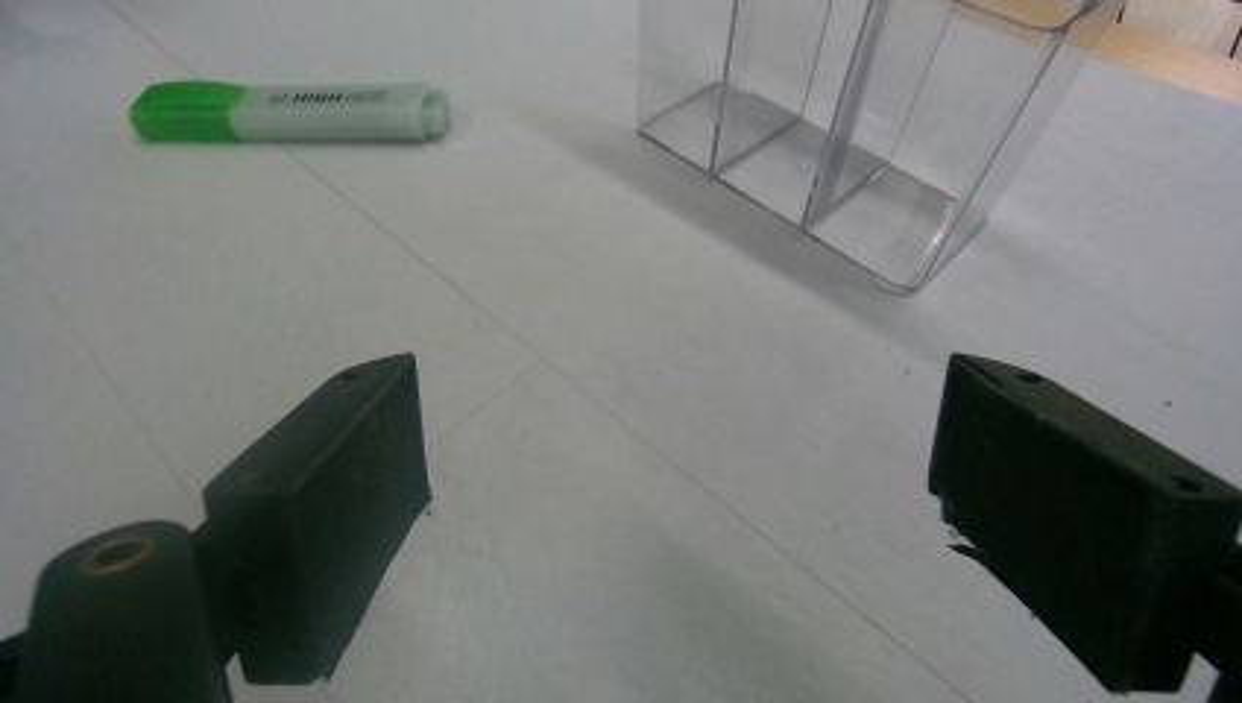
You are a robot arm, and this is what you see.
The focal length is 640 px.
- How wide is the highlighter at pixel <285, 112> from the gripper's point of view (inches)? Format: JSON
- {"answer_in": 0.8}
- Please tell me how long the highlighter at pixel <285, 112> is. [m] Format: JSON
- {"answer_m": 0.122}
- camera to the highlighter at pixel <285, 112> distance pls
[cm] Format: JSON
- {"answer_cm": 24.5}
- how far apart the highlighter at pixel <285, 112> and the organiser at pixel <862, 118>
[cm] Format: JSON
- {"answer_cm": 21.0}
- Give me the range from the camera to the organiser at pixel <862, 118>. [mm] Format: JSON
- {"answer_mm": 183}
